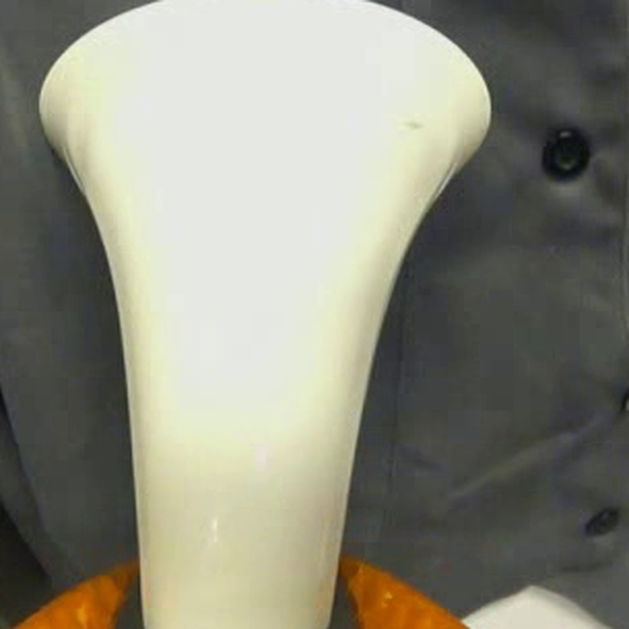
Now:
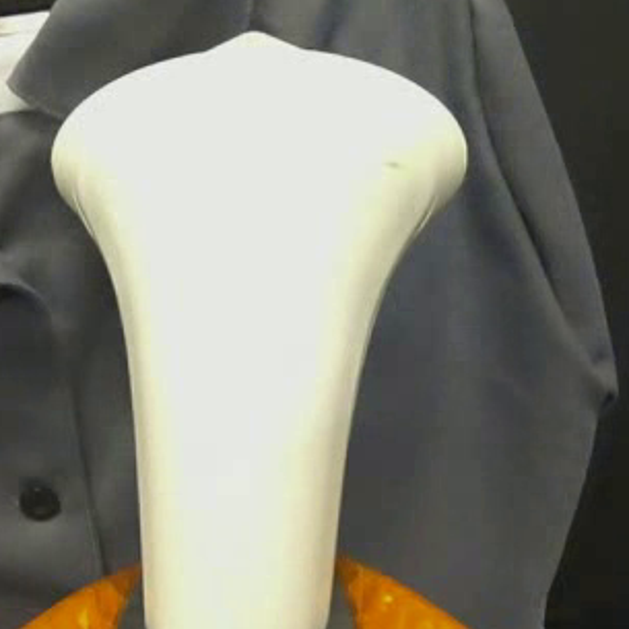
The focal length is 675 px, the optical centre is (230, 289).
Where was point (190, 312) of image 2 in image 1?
moved
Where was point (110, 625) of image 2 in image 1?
on the gripper
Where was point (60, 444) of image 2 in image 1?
out of view
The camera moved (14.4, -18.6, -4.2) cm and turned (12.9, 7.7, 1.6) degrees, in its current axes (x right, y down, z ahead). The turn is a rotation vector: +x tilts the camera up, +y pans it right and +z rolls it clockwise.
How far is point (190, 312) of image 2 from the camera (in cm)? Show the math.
In image 1: it moved, so can't triangulate
Estimated depth ≈ 11.5 cm
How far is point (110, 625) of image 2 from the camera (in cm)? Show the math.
In image 1: it moves with the camera, so can't triangulate
Estimated depth ≈ 10.4 cm
